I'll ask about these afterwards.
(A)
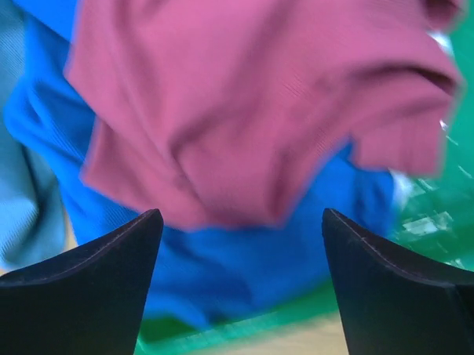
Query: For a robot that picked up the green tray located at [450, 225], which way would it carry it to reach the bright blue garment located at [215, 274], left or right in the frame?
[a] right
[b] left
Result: b
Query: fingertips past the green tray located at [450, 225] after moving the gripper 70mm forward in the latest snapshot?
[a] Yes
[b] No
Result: a
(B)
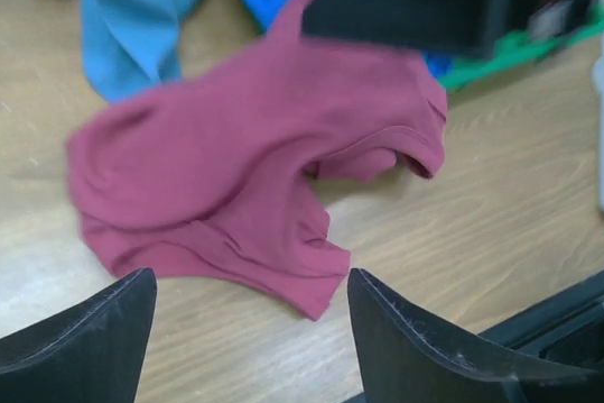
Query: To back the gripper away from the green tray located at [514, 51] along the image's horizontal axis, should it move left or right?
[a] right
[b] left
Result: b
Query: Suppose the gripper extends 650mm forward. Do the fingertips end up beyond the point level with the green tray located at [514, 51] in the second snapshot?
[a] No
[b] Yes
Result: b
